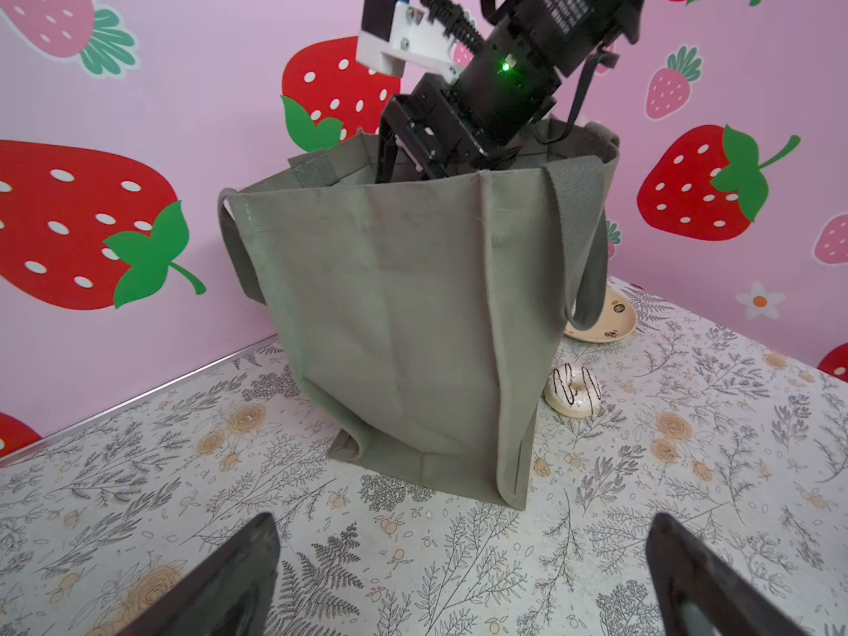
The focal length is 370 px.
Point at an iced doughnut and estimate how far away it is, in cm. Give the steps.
Position in the image: (573, 390)
Edges: (563, 414), (586, 369)
Span in the image = √((586 − 563)² + (414 − 369)²) = 51 px
True span ≈ 6.3 cm
Depth = focal length × true span ÷ span in the image = 370 × 6.3 ÷ 51 = 45.7 cm
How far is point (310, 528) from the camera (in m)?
0.353
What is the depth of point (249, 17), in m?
0.403
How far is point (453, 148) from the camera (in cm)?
23.2
